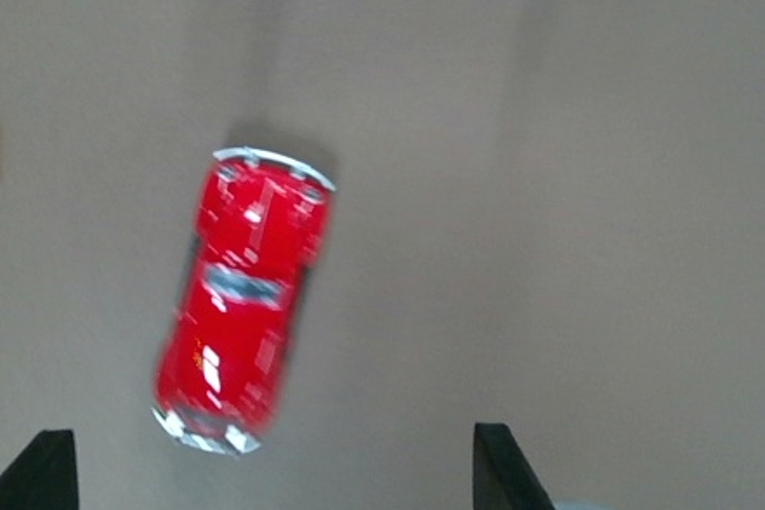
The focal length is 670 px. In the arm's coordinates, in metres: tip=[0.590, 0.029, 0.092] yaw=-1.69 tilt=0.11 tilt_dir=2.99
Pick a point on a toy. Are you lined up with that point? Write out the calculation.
Toy: pixel (243, 302)
Going straight down, the gripper lands at: (292, 317)
Error right in the picture ≈ -0.016 m
Error up in the picture ≈ 0.009 m
Picture right, in the arm's axes = (cos(yaw), sin(yaw)) = (cos(-1.69), sin(-1.69)) = (-0.119, -0.993)
Picture up, in the arm's axes = (-sin(yaw), cos(yaw)) = (0.993, -0.119)
Move = error right · picture right + error up · picture up = -0.016 · (-0.119, -0.993) + 0.009 · (0.993, -0.119) = (0.011, 0.015) m
Target = tip + move = (0.590, 0.029) + (0.011, 0.015) = (0.601, 0.044) m
Distance to move = √(0.011² + 0.015²) = 0.019 m
Lined up (within 0.02 m)? 0.019 < 0.02, so yes
